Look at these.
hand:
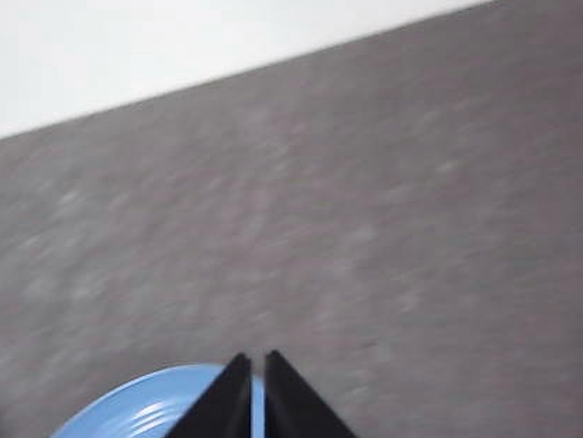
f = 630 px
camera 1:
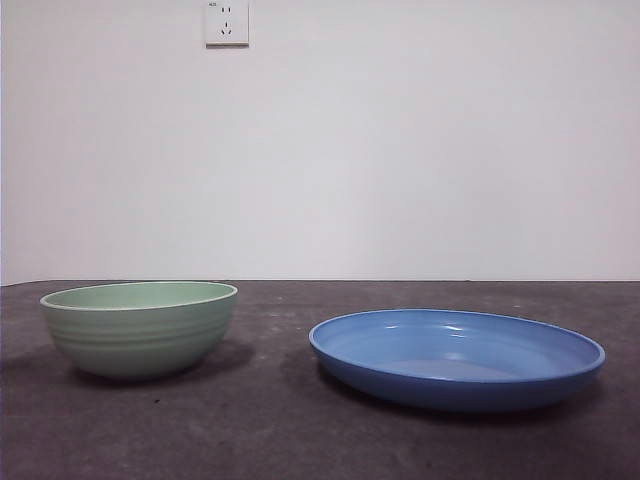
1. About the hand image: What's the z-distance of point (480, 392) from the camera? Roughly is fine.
346 millimeters
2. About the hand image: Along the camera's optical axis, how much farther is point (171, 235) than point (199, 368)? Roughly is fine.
170 millimeters
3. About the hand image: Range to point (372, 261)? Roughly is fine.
450 millimeters
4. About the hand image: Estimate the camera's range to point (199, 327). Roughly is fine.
459 millimeters
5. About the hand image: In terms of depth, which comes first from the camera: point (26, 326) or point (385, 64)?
Point (26, 326)
